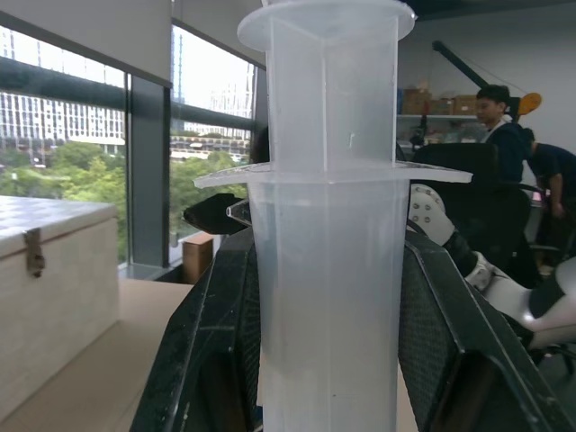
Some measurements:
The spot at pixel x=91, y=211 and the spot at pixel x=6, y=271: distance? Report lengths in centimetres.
11.8 centimetres
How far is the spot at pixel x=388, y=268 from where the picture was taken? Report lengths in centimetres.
7.5 centimetres
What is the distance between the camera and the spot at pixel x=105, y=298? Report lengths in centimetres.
49.2 centimetres
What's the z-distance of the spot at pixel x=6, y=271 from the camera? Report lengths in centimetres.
32.0 centimetres
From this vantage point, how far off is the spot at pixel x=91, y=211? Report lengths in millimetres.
422 millimetres
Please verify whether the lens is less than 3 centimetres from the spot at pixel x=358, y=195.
No
